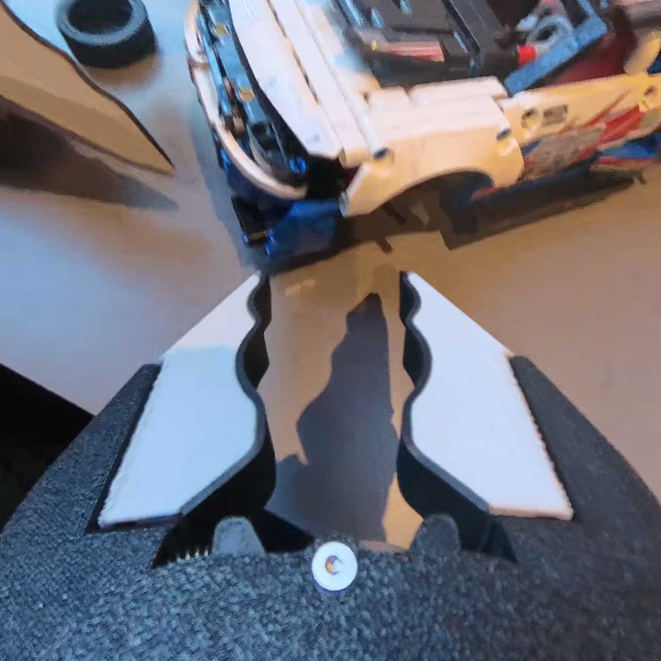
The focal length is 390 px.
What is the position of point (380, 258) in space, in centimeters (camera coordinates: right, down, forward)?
(2.4, -3.6, 18.5)

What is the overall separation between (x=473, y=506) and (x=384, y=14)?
0.491 feet

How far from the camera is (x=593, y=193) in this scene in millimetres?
201

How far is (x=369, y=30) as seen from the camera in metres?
0.122

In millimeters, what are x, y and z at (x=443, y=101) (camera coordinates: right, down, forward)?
(39, -80, 131)

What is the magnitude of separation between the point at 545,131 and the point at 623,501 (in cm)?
13.6

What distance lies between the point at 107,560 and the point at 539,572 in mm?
61

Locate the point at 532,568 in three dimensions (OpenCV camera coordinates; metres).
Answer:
(0.029, 0.033, 0.056)

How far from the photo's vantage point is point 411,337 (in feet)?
0.343

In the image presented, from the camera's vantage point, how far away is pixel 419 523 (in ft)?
0.514

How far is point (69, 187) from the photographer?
181 millimetres

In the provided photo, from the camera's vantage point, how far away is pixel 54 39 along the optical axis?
0.660 feet

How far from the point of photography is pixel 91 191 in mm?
181

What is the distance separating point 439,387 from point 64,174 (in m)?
0.196

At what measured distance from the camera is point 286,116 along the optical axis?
121mm

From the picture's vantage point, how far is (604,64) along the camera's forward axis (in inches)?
5.86
